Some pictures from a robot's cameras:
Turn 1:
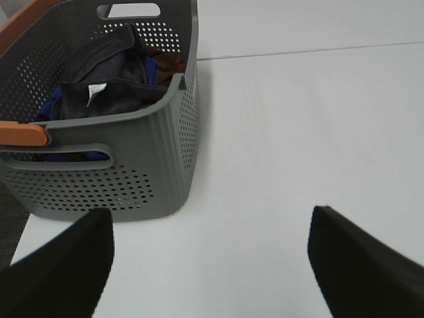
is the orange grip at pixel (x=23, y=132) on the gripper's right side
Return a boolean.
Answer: False
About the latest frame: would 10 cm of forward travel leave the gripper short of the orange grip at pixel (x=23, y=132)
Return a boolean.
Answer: True
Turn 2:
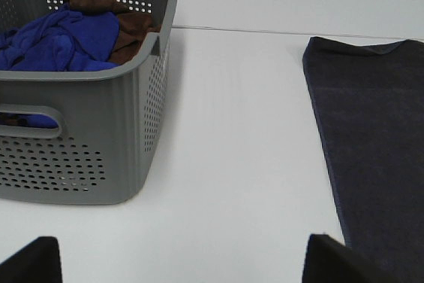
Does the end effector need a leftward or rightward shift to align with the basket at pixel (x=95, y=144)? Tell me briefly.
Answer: Easy: left.
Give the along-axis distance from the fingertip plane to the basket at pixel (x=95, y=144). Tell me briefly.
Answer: The basket at pixel (x=95, y=144): 23 cm.
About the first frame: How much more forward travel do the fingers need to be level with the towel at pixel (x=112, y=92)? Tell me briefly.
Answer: 37 cm along the approach axis.
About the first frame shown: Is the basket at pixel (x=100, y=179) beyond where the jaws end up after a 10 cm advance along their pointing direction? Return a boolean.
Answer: True
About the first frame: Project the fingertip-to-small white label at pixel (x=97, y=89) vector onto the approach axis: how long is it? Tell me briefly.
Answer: 36 cm from the fingertips.
